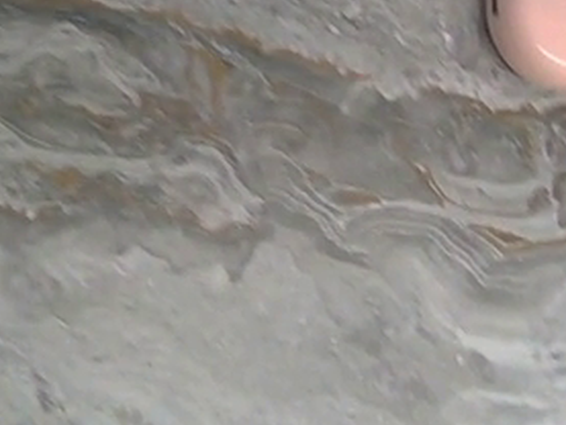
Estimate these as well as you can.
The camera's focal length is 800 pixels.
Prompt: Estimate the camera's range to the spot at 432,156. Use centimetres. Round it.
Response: Somewhere near 24 centimetres.

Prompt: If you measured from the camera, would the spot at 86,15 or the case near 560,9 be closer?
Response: It looks like the spot at 86,15 is nearer.

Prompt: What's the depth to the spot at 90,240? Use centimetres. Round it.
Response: Close to 20 centimetres.

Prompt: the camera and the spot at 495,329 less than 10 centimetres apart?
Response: no

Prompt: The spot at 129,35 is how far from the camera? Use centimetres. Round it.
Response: Estimated at 21 centimetres.

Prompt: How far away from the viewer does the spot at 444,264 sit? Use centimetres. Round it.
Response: Roughly 24 centimetres.

